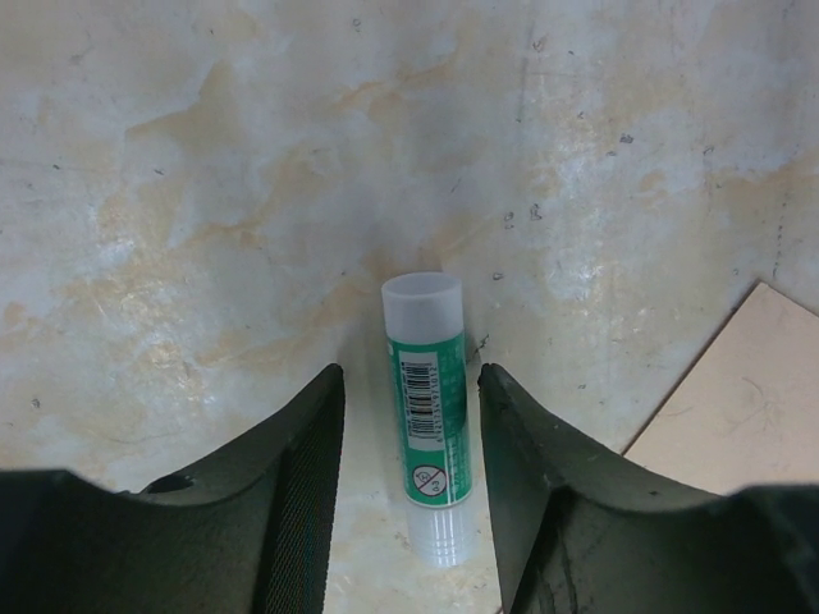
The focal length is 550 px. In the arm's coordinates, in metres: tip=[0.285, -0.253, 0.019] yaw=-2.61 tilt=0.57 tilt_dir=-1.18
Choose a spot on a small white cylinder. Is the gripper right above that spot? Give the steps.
Small white cylinder: pixel (421, 294)
Where the gripper would land: (413, 378)
Gap right in the image: about 0.001 m
Gap up in the image: about 0.026 m
Image right, in the arm's axes = (cos(yaw), sin(yaw)) = (cos(-2.61), sin(-2.61)) = (-0.862, -0.507)
Image up, in the arm's axes = (-sin(yaw), cos(yaw)) = (0.507, -0.862)
Move = gap right * image right + gap up * image up = 0.001 * (-0.862, -0.507) + 0.026 * (0.507, -0.862) = (0.012, -0.023) m
Goal = tip + move = (0.285, -0.253) + (0.012, -0.023) = (0.297, -0.276) m
Length of the move = sqrt(0.012^2 + (-0.023)^2) = 0.026 m
Lined up (within 0.02 m)? 0.026 >= 0.02, so no
